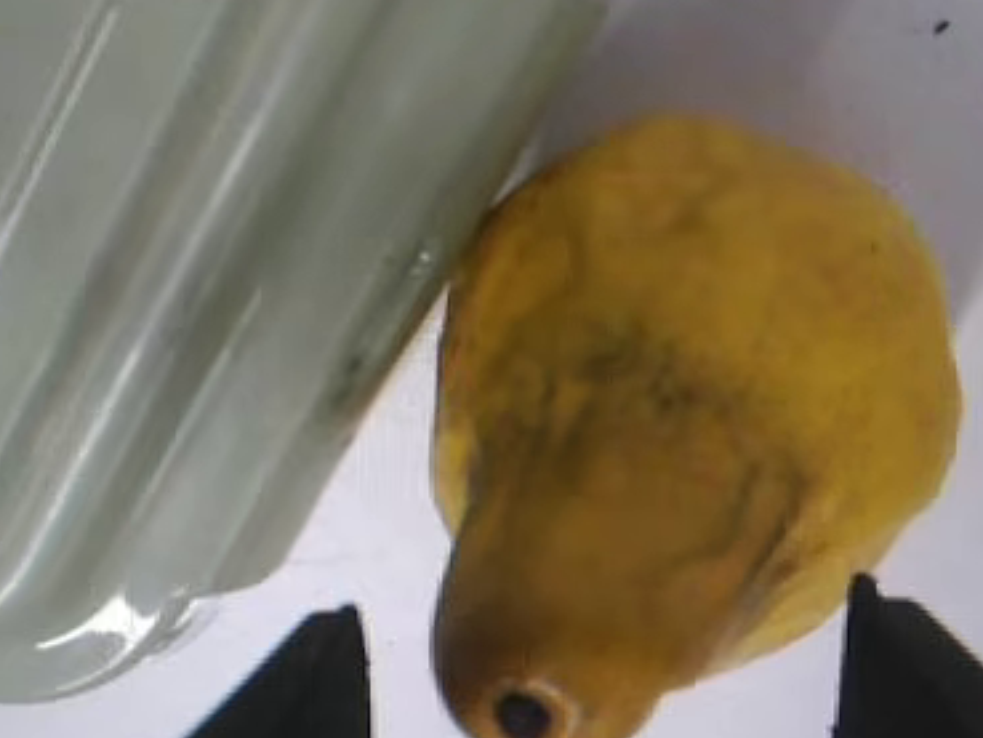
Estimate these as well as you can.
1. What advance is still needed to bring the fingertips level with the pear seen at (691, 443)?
0.024 meters.
